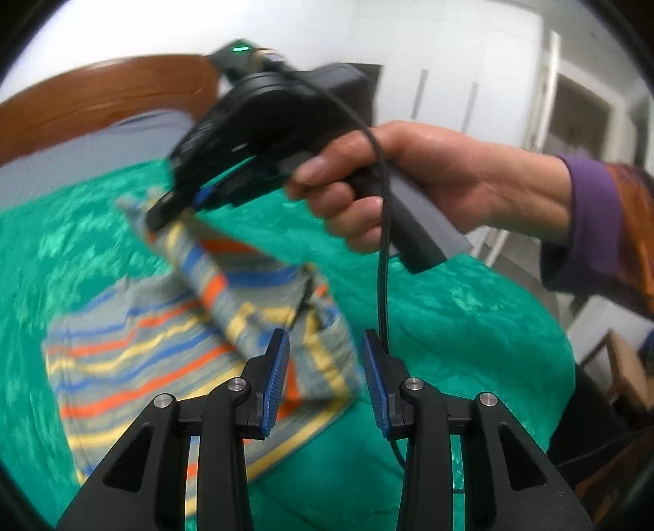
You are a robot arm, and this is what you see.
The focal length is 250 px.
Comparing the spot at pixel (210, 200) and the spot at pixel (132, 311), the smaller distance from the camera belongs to the spot at pixel (210, 200).
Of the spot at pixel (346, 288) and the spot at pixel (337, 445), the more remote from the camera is the spot at pixel (346, 288).
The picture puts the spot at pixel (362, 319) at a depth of 263 millimeters.
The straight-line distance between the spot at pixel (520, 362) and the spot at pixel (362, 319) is 234 millimeters.
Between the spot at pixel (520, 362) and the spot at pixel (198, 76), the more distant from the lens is the spot at pixel (198, 76).
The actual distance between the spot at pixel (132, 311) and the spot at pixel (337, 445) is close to 226 millimeters.
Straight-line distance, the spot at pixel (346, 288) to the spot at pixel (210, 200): 193 millimeters.
